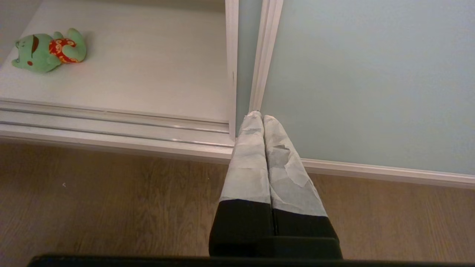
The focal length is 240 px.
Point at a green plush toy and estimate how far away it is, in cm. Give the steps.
Position in the image: (45, 51)
Opposite edges: (45, 33), (51, 69)
Apparent size = √((51 - 45)² + (69 - 33)²) = 36 px
Real size ≈ 10.8 cm
Distance from the camera = focal length × real size / apparent size = 240 × 10.8 / 36 = 72.0 cm
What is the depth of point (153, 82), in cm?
73.9
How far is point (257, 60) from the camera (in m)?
0.303
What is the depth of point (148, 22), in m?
0.829
